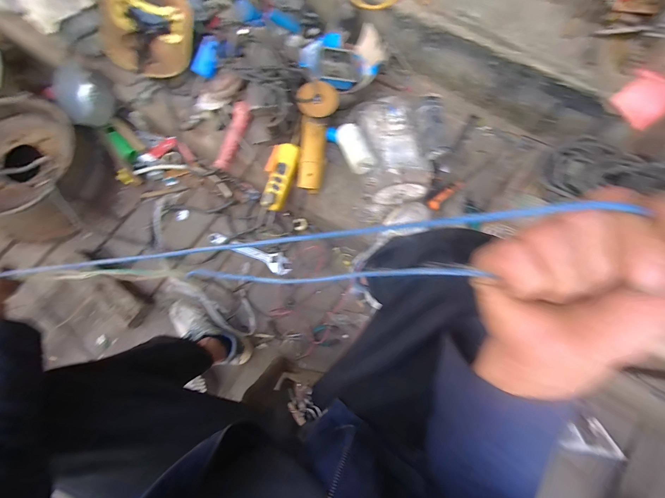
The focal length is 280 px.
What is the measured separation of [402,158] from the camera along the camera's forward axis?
63.6cm

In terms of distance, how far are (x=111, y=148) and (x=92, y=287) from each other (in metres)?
0.486

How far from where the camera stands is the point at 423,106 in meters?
0.632

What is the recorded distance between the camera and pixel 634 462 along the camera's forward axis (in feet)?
2.671

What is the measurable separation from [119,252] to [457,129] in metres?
1.205

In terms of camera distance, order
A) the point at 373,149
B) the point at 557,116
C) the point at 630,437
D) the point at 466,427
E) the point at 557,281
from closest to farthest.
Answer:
1. the point at 557,281
2. the point at 466,427
3. the point at 373,149
4. the point at 557,116
5. the point at 630,437

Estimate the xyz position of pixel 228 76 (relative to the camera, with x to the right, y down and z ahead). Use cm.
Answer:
(-30.2, -50.0, 81.6)

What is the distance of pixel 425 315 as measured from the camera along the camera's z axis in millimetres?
309

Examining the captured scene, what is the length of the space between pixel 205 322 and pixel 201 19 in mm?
904

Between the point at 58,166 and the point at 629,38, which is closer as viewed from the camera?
the point at 629,38

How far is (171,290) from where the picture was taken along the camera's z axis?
3.047 ft

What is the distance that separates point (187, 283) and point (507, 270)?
929 millimetres

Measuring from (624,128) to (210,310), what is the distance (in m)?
1.194

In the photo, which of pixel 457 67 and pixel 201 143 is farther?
pixel 201 143

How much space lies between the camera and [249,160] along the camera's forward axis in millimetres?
833

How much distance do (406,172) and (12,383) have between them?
72.9 cm

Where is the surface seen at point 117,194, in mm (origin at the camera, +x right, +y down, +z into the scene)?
(-774, -196, 1013)

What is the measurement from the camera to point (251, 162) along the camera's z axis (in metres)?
0.833

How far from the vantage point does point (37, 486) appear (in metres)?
0.315

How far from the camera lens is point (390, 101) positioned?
25.95 inches

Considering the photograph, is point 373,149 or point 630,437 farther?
point 630,437

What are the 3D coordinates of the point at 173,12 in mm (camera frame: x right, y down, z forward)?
(-466, -695, 826)

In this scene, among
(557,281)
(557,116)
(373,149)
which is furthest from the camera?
(557,116)
